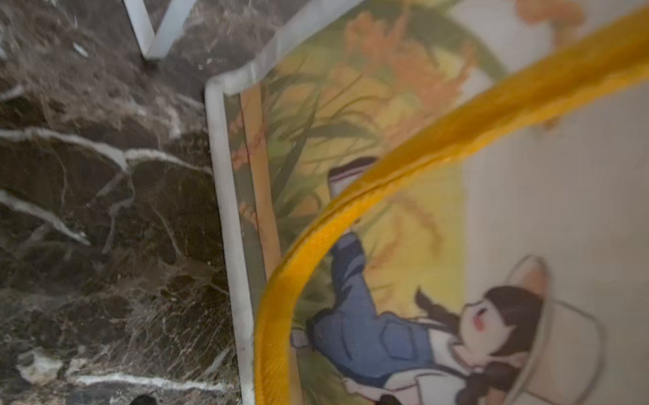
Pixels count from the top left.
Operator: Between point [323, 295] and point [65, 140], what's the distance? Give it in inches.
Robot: It comes to 6.0in.
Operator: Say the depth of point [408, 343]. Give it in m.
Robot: 0.142m from the camera.
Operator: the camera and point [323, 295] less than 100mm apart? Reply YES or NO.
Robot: NO
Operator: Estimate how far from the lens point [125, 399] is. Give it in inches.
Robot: I'd say 5.5in.
